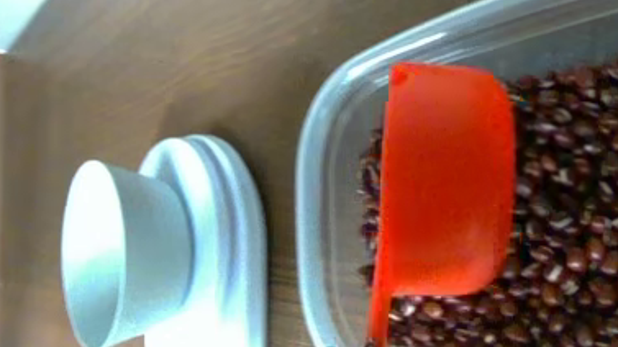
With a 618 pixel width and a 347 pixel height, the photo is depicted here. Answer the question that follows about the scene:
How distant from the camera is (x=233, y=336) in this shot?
1.104 feet

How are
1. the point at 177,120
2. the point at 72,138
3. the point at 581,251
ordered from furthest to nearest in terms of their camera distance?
the point at 72,138
the point at 177,120
the point at 581,251

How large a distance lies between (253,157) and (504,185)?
28.1cm

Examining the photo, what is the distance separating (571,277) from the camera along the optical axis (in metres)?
0.15

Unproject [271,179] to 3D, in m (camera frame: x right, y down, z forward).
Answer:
(-0.023, 0.004, 0.356)

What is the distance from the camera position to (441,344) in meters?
0.18

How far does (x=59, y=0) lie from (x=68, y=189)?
275 mm

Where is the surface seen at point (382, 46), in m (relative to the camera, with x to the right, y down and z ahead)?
(0.024, -0.041, 0.171)

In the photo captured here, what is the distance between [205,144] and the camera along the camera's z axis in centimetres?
36.9

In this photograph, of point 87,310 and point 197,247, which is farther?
point 87,310

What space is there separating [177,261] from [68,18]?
55.9cm

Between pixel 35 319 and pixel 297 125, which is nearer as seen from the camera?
pixel 297 125

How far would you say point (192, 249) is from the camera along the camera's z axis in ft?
1.13

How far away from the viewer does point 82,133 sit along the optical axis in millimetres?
692

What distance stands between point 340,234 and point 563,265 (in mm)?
80

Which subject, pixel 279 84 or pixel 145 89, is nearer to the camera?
pixel 279 84

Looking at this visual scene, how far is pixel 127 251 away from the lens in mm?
311

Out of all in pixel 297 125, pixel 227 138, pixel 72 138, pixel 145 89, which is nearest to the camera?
pixel 297 125

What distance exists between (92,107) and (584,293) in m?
0.62

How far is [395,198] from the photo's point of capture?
0.331 ft

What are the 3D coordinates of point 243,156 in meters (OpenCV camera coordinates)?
(-0.044, -0.012, 0.384)

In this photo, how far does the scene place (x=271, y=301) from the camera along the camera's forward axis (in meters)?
0.35

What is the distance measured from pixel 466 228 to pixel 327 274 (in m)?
0.10
